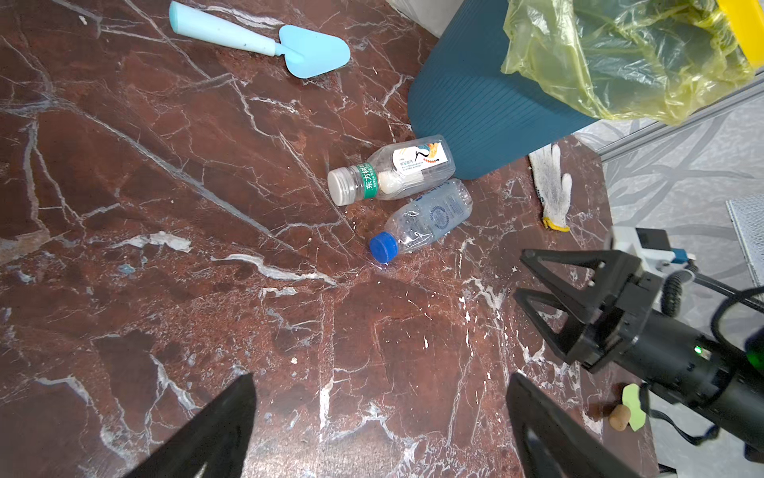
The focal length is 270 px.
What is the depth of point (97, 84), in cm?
24.8
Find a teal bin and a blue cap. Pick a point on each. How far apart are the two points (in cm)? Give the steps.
Teal bin: pixel (492, 112), depth ≈ 32.2 cm
Blue cap: pixel (383, 244), depth ≈ 30.2 cm
Gap in the image plane ≈ 19.8 cm
Depth gap = 32.2 - 30.2 = 2.0 cm
Total distance = √(gap in the image plane² + depth gap²) = √(19.8² + 2.0²) = 19.9 cm
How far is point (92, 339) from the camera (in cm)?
20.8
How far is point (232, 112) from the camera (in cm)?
30.0
